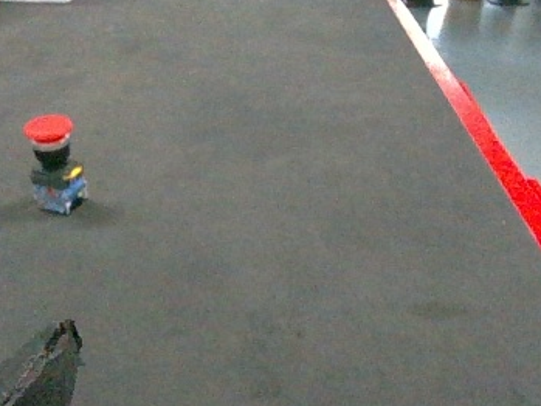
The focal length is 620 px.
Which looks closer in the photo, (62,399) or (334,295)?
(62,399)

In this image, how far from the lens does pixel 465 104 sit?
78.0 centimetres

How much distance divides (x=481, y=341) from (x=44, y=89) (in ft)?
2.08

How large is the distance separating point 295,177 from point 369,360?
0.25 m

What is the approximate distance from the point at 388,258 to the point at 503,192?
167mm

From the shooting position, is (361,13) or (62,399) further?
(361,13)

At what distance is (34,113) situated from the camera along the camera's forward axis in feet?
2.41

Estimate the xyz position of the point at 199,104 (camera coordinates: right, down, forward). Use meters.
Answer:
(-0.088, -0.122, 0.769)

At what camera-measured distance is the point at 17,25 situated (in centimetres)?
105.2

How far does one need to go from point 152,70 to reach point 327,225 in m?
0.45

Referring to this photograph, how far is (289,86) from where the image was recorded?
82.6cm

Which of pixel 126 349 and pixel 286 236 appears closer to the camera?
pixel 126 349

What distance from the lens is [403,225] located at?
1.757ft

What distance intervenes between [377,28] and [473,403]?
0.81 metres

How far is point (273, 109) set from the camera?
0.76 metres

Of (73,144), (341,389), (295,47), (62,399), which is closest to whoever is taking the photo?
(62,399)

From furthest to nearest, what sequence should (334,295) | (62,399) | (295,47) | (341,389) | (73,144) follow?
(295,47) > (73,144) > (334,295) > (341,389) > (62,399)

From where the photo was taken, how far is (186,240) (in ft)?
1.67

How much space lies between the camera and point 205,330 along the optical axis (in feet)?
1.37

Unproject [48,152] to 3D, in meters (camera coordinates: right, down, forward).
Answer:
(-0.181, -0.041, 0.507)

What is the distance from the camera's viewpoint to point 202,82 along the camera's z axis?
83.4cm

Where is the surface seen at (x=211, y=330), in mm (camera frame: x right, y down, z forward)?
(-39, 86, 417)

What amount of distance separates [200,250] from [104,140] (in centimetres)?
24.3
